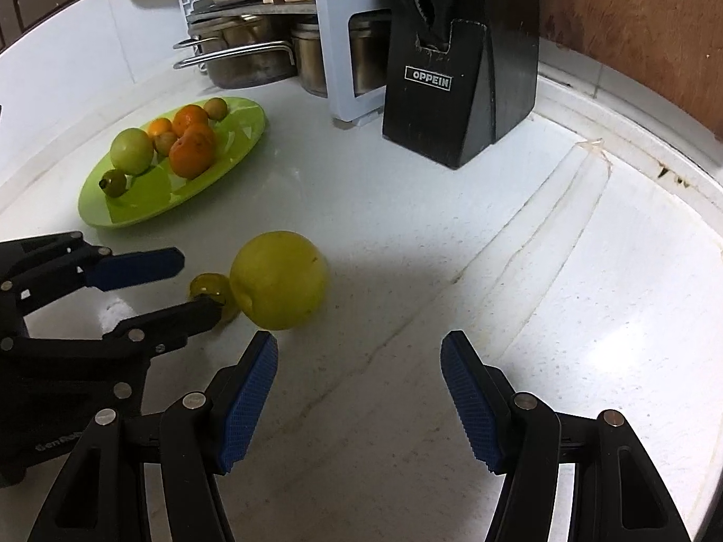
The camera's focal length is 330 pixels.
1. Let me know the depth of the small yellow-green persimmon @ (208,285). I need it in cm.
16.1 cm.
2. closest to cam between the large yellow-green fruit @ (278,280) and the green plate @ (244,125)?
The large yellow-green fruit is closer to the camera.
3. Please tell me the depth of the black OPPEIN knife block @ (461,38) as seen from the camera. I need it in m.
About 0.182 m from the camera.
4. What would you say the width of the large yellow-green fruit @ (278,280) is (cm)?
Somewhere near 4.7 cm.
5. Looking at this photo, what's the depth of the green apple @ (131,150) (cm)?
It's 25.4 cm away.
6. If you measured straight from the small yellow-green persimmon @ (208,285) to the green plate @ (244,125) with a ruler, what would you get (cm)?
approx 20.3 cm
